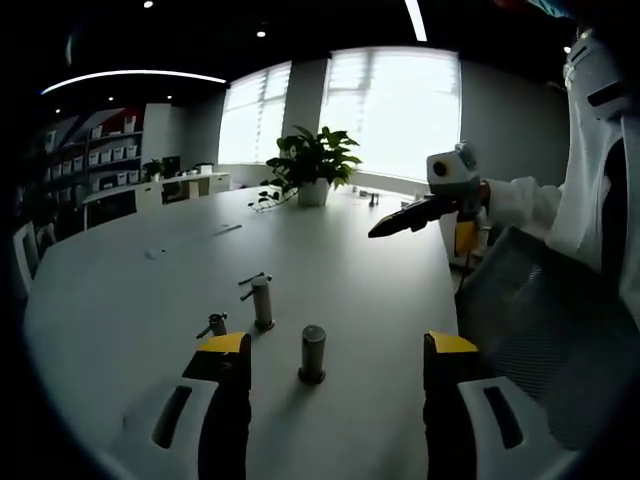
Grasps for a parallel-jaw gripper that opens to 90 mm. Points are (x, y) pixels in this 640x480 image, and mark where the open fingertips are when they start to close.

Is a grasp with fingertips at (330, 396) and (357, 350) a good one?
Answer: No

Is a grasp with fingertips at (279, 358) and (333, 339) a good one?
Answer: Yes

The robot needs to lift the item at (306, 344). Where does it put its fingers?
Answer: [[292, 379], [328, 334]]

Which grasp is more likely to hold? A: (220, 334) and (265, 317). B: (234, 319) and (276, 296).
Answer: B

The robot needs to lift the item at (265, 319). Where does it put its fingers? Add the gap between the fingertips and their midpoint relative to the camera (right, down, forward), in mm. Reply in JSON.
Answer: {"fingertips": [[237, 303], [284, 306]], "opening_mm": 57, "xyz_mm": [-85, 70, 226]}

